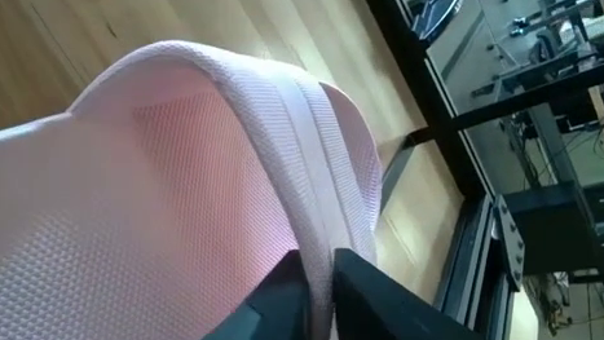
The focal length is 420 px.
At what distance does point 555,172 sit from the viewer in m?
3.242

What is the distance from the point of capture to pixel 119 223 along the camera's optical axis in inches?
4.82

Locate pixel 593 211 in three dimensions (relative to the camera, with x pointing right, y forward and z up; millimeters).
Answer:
(2253, 3311, -324)

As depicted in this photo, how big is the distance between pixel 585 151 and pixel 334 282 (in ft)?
12.341

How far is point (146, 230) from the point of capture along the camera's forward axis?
0.127 m

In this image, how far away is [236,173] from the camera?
0.146 m

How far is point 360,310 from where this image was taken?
78mm

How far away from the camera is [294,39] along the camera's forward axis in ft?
0.785

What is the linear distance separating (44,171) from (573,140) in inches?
147.30

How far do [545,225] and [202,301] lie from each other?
11.254 ft

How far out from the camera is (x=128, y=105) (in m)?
0.130

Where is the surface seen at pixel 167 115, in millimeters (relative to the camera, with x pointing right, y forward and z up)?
(-44, 136, 18)

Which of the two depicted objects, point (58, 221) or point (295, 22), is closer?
point (58, 221)

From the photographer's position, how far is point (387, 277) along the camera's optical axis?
0.285 ft

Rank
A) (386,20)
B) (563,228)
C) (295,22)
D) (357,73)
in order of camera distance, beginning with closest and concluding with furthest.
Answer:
(295,22)
(357,73)
(386,20)
(563,228)

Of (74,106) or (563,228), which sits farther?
(563,228)

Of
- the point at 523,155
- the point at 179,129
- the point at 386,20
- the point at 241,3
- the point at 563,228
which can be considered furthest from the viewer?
the point at 523,155

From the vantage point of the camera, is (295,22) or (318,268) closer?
(318,268)

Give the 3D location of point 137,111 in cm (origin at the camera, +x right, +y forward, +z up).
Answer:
(-5.2, 13.2, 1.8)

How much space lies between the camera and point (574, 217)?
294.4cm

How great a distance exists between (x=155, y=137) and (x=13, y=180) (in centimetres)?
4.3

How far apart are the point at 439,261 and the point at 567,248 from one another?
11.171 feet

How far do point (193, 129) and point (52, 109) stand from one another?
43 millimetres
